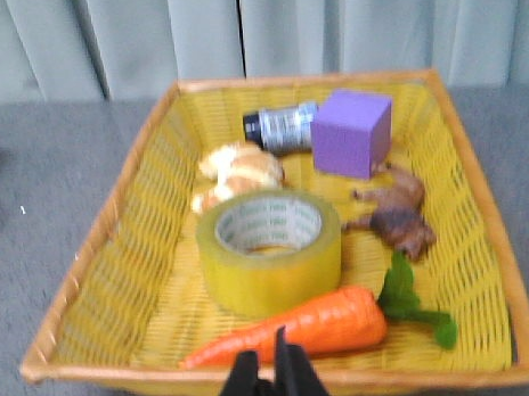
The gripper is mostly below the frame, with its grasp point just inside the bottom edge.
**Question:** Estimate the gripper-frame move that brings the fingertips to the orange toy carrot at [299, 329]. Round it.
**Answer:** 0.02 m to the right / 0.11 m down / 0.22 m forward.

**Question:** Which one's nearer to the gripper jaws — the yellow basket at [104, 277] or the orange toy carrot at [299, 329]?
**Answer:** The orange toy carrot.

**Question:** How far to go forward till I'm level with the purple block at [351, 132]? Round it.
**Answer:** 0.41 m.

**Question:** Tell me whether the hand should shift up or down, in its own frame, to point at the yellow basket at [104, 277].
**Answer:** Down.

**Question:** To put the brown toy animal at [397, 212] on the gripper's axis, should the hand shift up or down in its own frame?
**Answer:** Down.

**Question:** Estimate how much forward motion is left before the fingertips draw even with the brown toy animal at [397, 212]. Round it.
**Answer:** 0.33 m.

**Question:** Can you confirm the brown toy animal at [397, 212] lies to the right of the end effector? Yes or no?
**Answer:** Yes.

